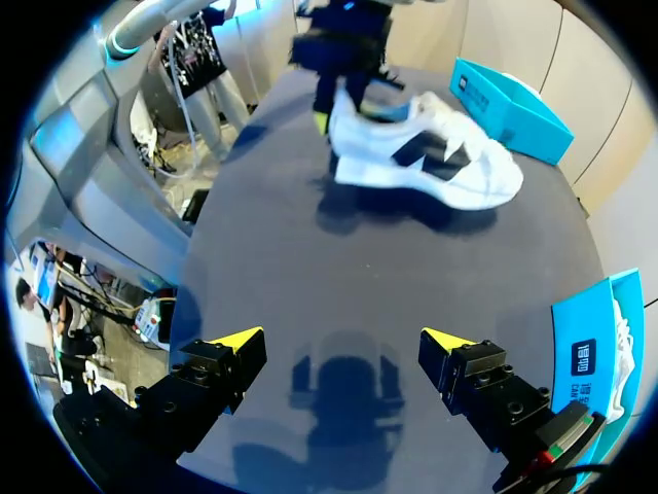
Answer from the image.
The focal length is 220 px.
**Need to know the nearer one: the spot at pixel (288, 149) or the white shoe @ (427, 154).**
the white shoe @ (427, 154)

**Need to know the nearer one: the spot at pixel (332, 366) or the spot at pixel (172, 210).**
the spot at pixel (332, 366)

**Report the point-to-point distance between the white shoe @ (427, 154) and the spot at pixel (450, 289).**
approximately 17.9 centimetres

**camera to the spot at pixel (450, 289) distance pls**
approximately 26.9 centimetres

**Along the viewing direction, how far away is the spot at pixel (271, 340)?**
approximately 25.2 centimetres

**how far away is the spot at pixel (382, 310) from the camera in this shot**
approximately 26.4 centimetres

**Depth of the spot at pixel (303, 261) from the viewer?**
approximately 29.6 centimetres

